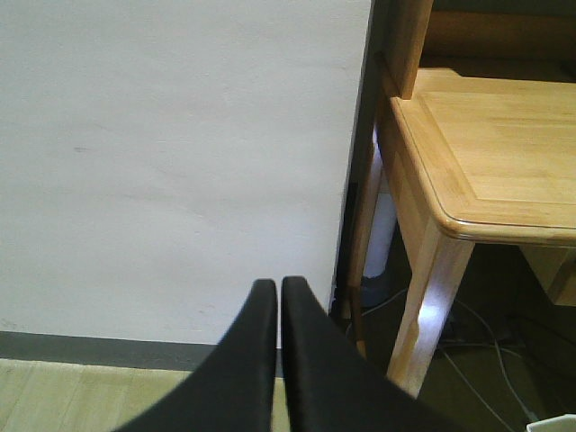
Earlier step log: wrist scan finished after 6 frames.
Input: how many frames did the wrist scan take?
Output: 6 frames
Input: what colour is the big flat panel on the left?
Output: The big flat panel is white.
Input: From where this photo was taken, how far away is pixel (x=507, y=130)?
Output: roughly 0.608 m
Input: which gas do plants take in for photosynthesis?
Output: Carbon dioxide
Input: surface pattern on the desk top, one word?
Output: Woodgrain
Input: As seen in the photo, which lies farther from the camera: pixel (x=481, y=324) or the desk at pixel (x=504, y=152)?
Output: pixel (x=481, y=324)
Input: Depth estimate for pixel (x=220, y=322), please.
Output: roughly 1.004 m
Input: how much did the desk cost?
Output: Can't tell the desk's price from a photo.
